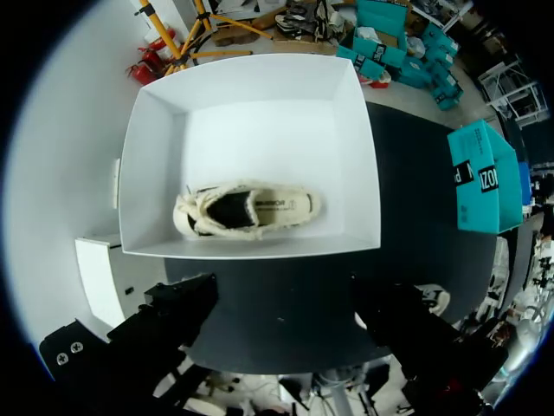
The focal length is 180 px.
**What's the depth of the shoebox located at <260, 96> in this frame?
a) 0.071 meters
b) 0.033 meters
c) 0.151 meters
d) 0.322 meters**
d

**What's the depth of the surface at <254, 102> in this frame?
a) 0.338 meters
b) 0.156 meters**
a

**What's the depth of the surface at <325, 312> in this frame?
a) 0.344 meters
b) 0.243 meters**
a

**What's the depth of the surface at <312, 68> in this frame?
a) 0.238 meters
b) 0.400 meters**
a

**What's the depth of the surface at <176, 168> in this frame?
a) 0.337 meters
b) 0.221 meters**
a

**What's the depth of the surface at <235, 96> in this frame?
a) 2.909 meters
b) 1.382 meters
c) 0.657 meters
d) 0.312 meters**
d

